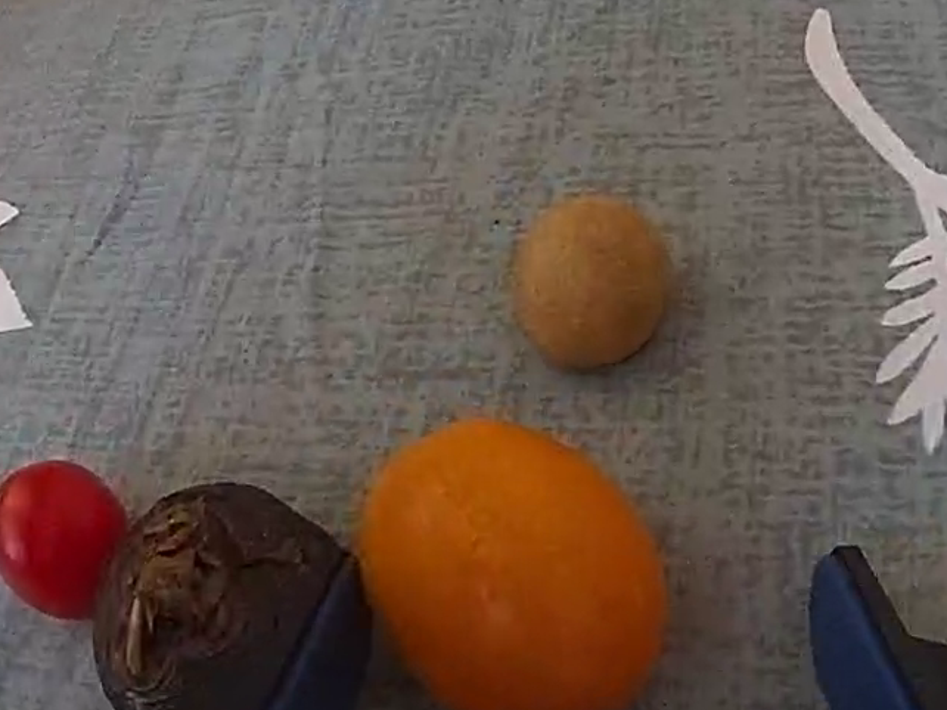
- Pushing the small tomato located at 52,539 away from the kiwi: left or right, camera view?
- left
- The arm must reach the dark fruit located at 204,598, starting from the kiwi; which direction across the image is that, right or left?
- left
- If air were blown at the small tomato located at 52,539 from the photo's middle outward, which way would the small tomato located at 52,539 be pushed, right or left?
- left
